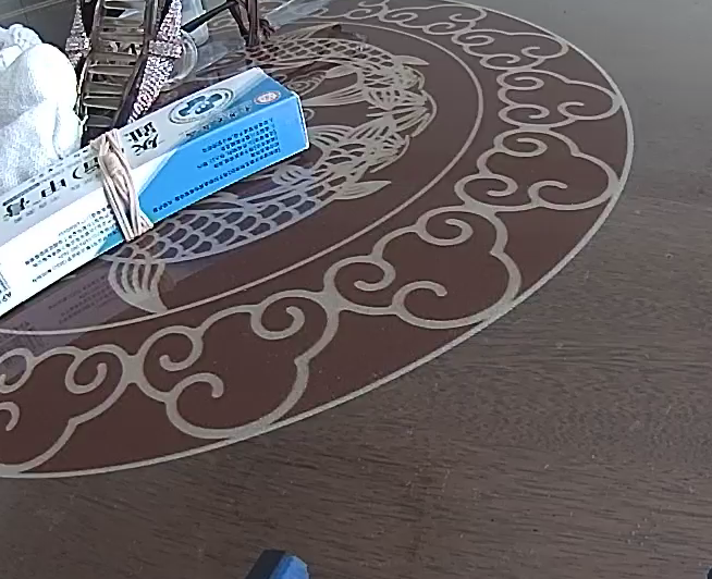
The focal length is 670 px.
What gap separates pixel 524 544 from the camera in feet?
0.380

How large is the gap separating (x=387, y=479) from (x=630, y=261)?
89mm

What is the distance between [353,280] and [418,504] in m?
0.070

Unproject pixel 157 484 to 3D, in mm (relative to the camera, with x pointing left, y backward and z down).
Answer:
(46, -141, 42)

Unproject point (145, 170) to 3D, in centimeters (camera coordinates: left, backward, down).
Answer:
(6.7, -20.1, -3.8)

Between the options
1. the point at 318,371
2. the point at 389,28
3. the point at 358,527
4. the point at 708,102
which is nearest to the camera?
the point at 358,527

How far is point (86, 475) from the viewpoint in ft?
0.481

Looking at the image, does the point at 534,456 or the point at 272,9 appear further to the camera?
the point at 272,9

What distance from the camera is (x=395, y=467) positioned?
0.134 metres

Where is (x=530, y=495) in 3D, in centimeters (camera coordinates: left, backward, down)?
(-3.4, -12.3, 4.0)

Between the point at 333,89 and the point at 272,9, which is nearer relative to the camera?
the point at 333,89

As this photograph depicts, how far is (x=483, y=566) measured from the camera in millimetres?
114

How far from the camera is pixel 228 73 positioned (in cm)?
30.6

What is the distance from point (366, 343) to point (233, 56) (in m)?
0.219

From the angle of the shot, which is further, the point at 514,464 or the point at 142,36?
the point at 142,36

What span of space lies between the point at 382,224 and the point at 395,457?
8.0 centimetres

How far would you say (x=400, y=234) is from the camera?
190 millimetres

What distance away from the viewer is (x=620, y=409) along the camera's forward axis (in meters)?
0.134

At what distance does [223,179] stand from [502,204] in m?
0.091

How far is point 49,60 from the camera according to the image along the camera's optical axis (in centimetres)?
23.4

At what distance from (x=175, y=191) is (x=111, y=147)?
0.030 metres

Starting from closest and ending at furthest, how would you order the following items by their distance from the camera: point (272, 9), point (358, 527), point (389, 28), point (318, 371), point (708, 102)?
point (358, 527) < point (318, 371) < point (708, 102) < point (389, 28) < point (272, 9)

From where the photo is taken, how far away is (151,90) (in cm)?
26.4
